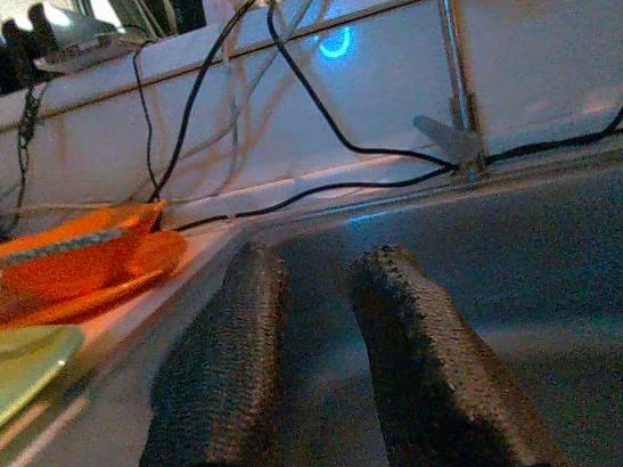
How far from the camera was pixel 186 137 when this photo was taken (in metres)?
0.56

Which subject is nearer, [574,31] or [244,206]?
[574,31]

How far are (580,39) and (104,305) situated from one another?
0.51 meters

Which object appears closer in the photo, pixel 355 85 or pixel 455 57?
pixel 455 57

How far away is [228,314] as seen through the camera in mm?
69

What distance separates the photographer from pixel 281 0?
474 mm

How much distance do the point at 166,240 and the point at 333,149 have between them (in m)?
0.22

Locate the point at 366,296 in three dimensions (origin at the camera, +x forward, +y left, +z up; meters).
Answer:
(0.092, -0.011, -0.013)

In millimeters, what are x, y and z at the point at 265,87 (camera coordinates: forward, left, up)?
(530, 54, 174)

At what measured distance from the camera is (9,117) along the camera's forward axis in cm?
59.1

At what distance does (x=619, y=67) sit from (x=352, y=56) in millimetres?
263

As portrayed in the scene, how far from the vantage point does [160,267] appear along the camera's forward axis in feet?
1.35

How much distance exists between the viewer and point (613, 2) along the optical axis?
1.425 feet

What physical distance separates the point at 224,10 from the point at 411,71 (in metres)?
0.24

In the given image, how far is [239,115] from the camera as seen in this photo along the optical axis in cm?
54.6

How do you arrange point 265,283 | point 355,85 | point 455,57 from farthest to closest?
point 355,85 > point 455,57 > point 265,283

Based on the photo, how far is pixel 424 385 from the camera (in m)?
0.07

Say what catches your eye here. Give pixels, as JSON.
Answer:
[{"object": "orange dishes", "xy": [80, 261]}]
